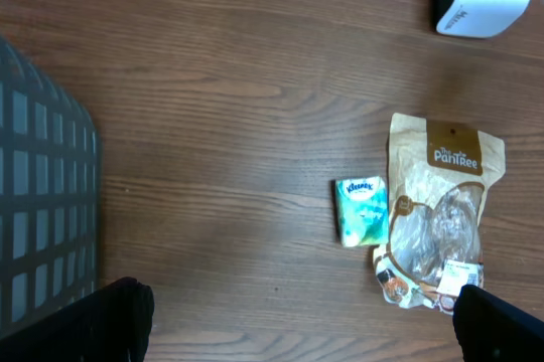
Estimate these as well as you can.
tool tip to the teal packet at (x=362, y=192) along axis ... 24.8 cm.
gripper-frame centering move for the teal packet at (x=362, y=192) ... 6.8 cm to the right; 9.7 cm down.
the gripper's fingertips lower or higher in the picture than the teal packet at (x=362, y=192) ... Lower.
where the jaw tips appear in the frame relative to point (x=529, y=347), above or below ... Above.
